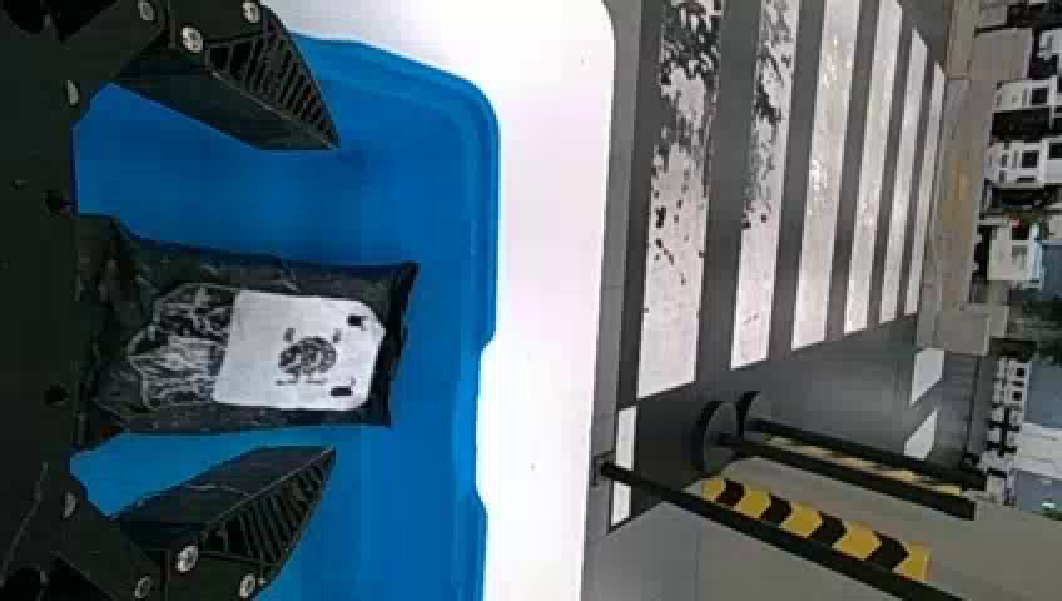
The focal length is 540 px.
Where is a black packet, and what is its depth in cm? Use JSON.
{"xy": [251, 346], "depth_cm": 21.7}
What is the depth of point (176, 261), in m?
0.199
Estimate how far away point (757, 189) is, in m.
2.372
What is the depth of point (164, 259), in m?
0.196
